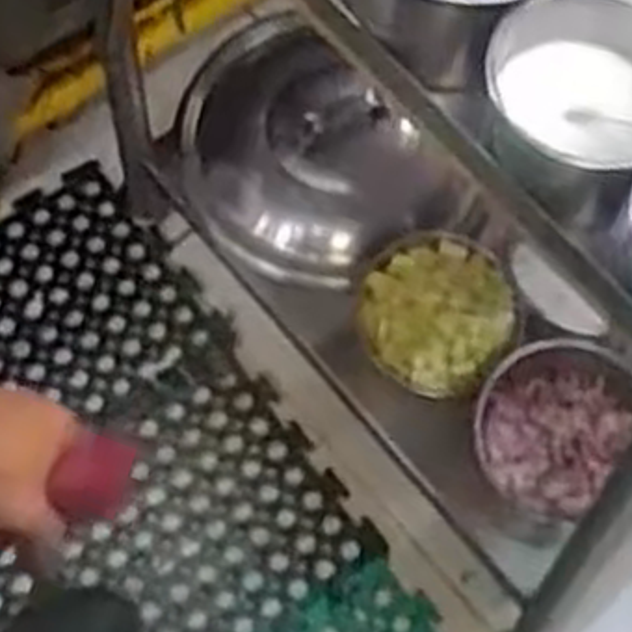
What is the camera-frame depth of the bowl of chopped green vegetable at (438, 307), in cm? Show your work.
Edges: (438, 233), (438, 400)
Actual size across the line of sight: about 16.6 cm
Size in the image = 400 - 233 = 167 px
Focal length: about 1390 px
Distance = focal length * actual size / size in the image = 1390 * 16.6 / 167 = 138.2 cm
